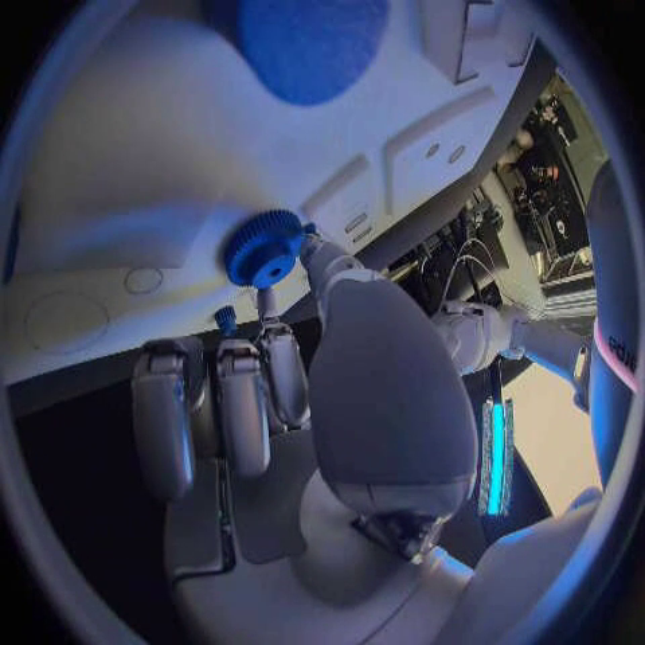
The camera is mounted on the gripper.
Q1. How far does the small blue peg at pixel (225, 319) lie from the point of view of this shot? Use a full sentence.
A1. The small blue peg at pixel (225, 319) sits 17.2 centimeters from the camera.

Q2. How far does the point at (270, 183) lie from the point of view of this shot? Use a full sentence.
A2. The point at (270, 183) sits 8.3 centimeters from the camera.

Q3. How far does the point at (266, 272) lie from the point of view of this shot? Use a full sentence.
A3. The point at (266, 272) sits 11.9 centimeters from the camera.

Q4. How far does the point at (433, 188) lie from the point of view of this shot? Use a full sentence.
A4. The point at (433, 188) sits 17.6 centimeters from the camera.

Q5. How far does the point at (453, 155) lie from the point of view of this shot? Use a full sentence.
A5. The point at (453, 155) sits 11.8 centimeters from the camera.

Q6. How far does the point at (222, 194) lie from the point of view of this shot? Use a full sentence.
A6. The point at (222, 194) sits 7.1 centimeters from the camera.

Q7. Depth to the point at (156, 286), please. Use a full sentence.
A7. The range from the camera to the point at (156, 286) is 8.7 centimeters.

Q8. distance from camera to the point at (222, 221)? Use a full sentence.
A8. The distance from the camera to the point at (222, 221) is 8.5 centimeters.

